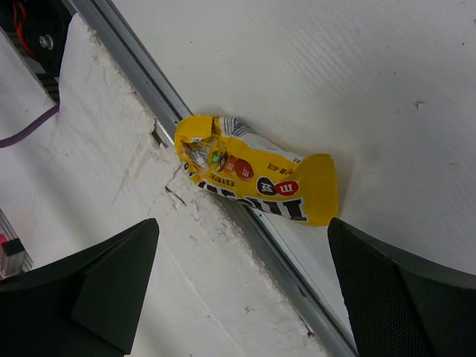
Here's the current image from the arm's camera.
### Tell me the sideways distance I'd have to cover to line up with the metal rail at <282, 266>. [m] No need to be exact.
0.03 meters to the right

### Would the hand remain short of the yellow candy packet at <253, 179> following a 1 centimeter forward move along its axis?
Yes

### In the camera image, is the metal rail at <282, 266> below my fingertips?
Yes

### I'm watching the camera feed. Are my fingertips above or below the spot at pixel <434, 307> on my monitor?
Above

